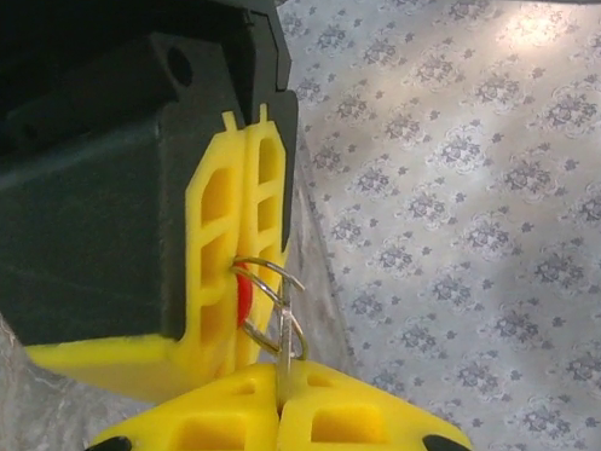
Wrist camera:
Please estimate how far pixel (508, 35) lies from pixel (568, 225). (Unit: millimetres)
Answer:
~243 mm.
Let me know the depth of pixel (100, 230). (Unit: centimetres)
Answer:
~7.2 cm.
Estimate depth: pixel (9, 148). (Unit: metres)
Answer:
~0.085 m.
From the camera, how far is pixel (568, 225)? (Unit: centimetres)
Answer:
~57.2 cm.
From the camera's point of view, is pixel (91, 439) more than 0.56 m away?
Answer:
Nope.
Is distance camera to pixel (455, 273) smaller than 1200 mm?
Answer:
Yep.
